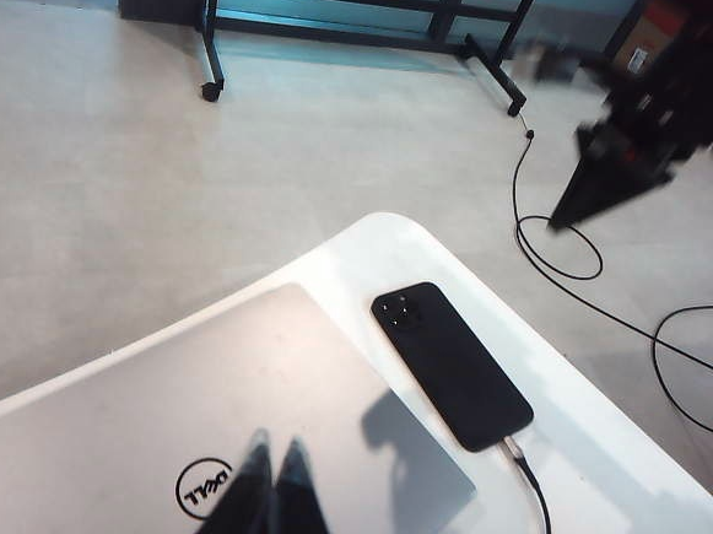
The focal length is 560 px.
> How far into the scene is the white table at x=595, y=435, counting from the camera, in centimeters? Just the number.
49.8
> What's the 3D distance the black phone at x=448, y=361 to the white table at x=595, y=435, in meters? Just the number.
0.147
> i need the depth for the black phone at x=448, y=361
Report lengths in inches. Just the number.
19.4
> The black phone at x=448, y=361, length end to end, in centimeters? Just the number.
16.3
